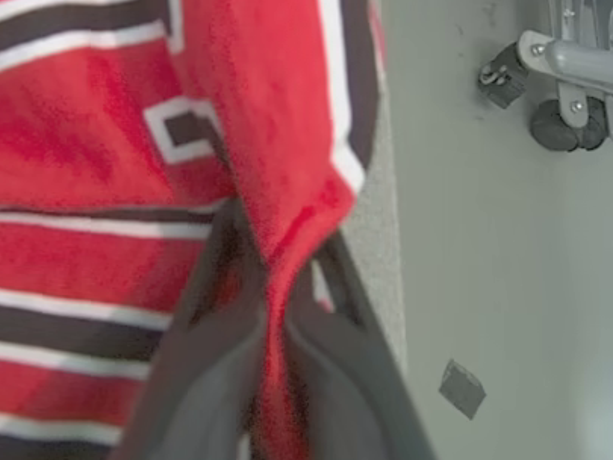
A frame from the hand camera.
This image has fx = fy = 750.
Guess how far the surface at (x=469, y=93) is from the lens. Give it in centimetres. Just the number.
78.7

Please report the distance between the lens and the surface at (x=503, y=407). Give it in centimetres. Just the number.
75.5

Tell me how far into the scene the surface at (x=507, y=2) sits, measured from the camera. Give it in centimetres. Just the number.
83.8

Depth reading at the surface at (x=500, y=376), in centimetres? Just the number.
76.0

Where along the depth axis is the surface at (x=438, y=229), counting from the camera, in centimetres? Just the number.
73.8

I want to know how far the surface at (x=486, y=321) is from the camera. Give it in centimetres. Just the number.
76.1

